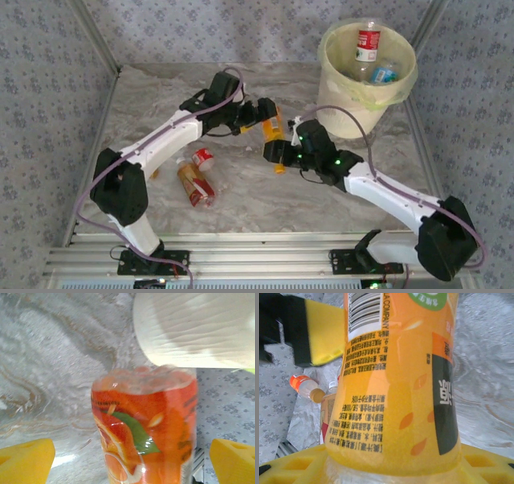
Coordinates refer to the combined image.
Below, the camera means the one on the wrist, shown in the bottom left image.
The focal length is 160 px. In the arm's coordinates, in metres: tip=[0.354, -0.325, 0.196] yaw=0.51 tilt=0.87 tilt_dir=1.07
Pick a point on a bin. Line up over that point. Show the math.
Bin: at (191, 329)
Where the gripper would land: (131, 447)
Offset right in the image ≈ 0.188 m
Offset up in the image ≈ 0.127 m
Image right, in the arm's axes = (cos(yaw), sin(yaw)) = (cos(0.51), sin(0.51)) = (0.873, 0.488)
Image up, in the arm's axes = (-sin(yaw), cos(yaw)) = (-0.488, 0.873)
Move = offset right · image right + offset up · image up = 0.188 · (0.873, 0.488) + 0.127 · (-0.488, 0.873) = (0.102, 0.203) m
Goal = tip + move = (0.354, -0.325) + (0.102, 0.203) = (0.456, -0.122) m
Distance to move = √(0.102² + 0.203²) = 0.227 m
Already lined up (within 0.02 m)? 0.227 ≥ 0.02, so no
